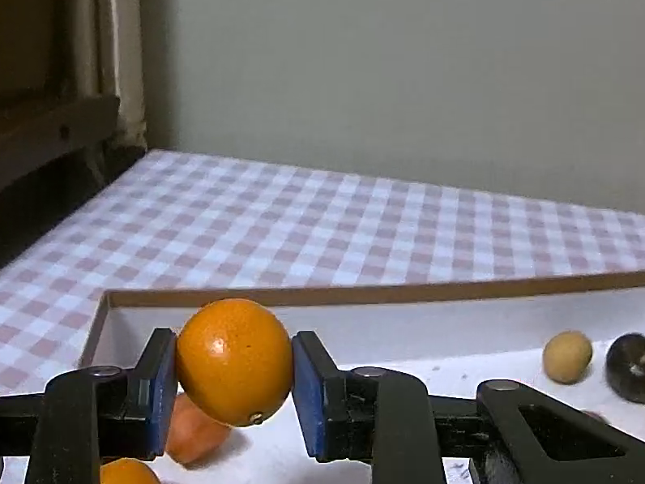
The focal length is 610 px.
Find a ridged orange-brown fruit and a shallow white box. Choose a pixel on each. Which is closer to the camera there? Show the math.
Ridged orange-brown fruit: at (233, 350), depth ~ 13.4 cm
Shallow white box: at (459, 336), depth ~ 29.0 cm
Compare the depths: 13.4 < 29.0
Closer to the camera: ridged orange-brown fruit
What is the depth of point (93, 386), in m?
0.10
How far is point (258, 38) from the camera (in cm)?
59.0
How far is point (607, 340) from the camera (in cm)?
29.4
